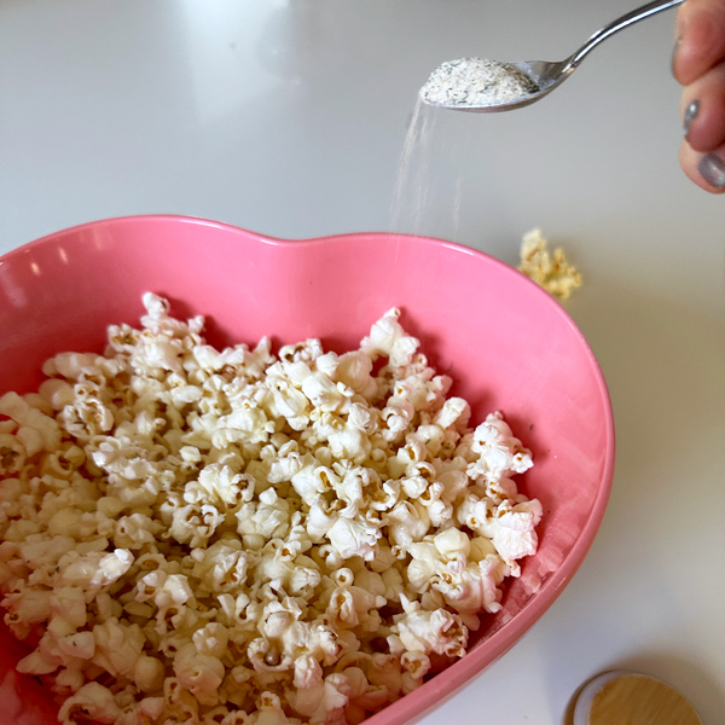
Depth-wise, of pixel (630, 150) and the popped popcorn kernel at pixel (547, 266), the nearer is the popped popcorn kernel at pixel (547, 266).
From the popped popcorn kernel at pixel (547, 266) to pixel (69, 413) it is 195 mm.
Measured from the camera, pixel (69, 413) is 340 mm away.
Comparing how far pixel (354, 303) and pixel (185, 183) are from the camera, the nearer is pixel (354, 303).
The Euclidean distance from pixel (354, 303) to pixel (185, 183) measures 126 mm.
